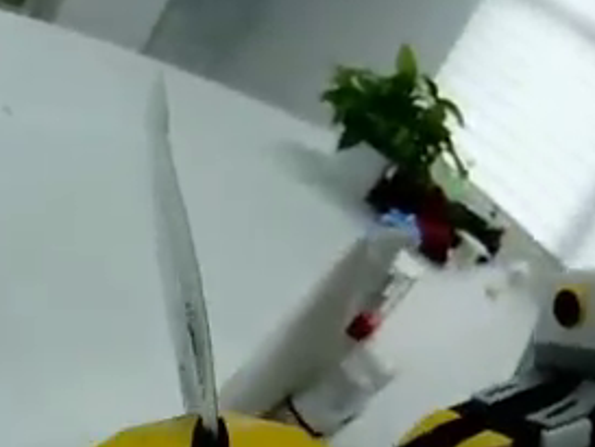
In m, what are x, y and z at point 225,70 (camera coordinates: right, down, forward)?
(-0.472, -1.062, 3.070)

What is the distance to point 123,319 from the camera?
324 millimetres

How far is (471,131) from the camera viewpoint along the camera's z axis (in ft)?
7.814

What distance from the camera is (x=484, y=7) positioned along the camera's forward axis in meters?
2.327

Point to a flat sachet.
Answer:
(177, 254)

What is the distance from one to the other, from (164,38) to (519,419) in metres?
3.566

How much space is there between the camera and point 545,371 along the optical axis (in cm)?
26.7

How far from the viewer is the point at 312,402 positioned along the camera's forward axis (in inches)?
8.92

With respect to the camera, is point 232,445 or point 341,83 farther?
point 341,83

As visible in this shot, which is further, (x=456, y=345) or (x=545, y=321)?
(x=456, y=345)

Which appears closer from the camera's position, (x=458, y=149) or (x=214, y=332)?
(x=214, y=332)

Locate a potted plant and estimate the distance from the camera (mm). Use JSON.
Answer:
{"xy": [406, 129], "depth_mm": 1003}

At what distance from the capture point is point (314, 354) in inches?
8.71

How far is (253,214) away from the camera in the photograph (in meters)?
0.656

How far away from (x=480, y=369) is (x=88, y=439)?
66.1cm

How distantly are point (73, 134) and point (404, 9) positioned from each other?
2.529 m

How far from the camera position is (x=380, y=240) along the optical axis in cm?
19.8

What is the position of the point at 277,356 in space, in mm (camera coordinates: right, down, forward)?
(-8, 65, 220)

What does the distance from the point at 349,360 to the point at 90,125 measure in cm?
50.2
